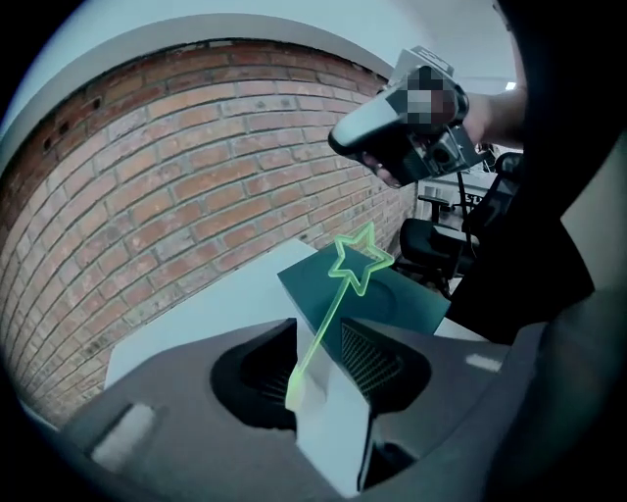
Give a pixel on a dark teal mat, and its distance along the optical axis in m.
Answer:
(392,299), 0.181 m

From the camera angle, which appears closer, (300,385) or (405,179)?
(405,179)

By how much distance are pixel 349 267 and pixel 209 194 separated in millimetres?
387

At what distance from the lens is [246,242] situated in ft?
1.421

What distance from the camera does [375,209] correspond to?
0.825 metres

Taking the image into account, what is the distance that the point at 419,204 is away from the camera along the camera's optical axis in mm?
1314

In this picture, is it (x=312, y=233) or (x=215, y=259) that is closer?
(x=215, y=259)

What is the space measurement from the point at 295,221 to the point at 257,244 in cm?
15.7

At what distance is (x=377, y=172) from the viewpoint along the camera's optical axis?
145 mm

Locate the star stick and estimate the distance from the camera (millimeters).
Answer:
[332, 307], 193 millimeters

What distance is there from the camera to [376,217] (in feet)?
2.814

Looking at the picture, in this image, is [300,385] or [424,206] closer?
[300,385]

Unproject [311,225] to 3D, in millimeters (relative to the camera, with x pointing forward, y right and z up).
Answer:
(569, -16, 93)

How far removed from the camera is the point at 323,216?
59.6 centimetres

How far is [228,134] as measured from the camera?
0.301 metres

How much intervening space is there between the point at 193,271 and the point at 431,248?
3.695ft

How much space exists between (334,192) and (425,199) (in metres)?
0.820

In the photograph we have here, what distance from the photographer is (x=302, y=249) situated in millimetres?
479

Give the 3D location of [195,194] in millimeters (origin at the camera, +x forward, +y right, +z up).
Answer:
(305, -305, 139)
